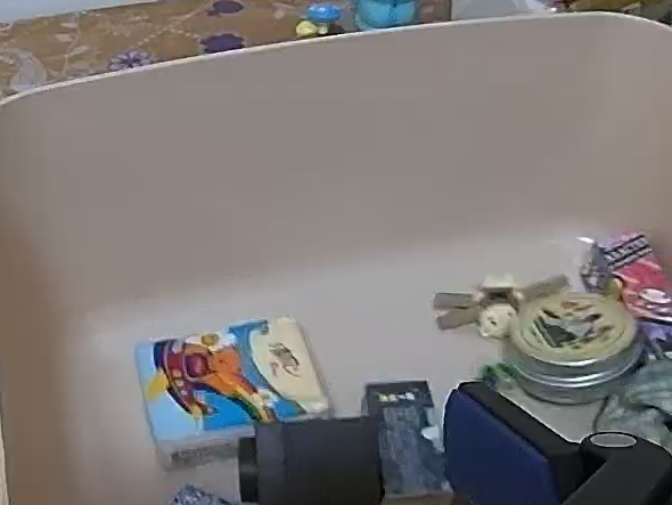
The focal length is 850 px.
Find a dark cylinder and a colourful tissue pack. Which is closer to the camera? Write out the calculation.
Dark cylinder: at (312, 465), depth ≈ 25.9 cm
Colourful tissue pack: at (232, 374), depth ≈ 31.0 cm
Compare the depths: 25.9 < 31.0
Closer: dark cylinder
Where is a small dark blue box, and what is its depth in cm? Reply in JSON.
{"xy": [406, 437], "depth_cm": 27.7}
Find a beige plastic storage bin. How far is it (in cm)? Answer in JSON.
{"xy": [443, 83], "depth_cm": 33.0}
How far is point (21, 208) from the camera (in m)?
0.306
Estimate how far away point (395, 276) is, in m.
0.371
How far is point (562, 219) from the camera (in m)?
0.377
